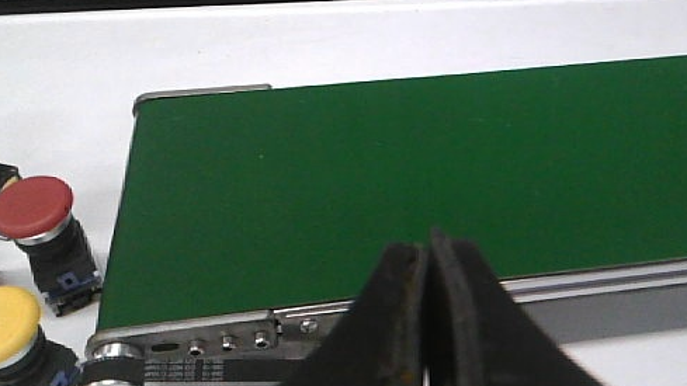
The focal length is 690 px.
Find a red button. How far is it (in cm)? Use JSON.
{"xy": [37, 223], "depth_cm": 33.8}
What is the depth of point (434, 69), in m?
0.541
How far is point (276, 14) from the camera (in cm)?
58.2
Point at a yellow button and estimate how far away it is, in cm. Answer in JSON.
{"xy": [9, 347], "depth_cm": 29.3}
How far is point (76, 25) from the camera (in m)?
0.561
